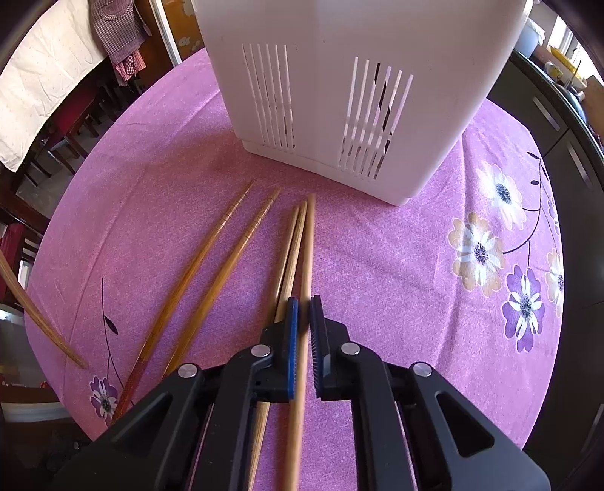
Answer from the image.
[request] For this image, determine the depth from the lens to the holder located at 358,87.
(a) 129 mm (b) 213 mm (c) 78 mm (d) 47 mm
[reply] (c)
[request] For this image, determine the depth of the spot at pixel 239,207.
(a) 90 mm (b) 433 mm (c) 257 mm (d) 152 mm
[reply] (d)
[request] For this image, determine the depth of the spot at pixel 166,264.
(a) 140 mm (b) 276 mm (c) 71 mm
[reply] (a)
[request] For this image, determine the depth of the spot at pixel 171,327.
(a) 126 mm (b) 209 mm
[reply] (a)
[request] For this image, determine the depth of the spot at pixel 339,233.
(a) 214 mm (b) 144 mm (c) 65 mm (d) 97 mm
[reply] (b)
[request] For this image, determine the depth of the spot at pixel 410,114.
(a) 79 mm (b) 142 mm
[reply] (a)
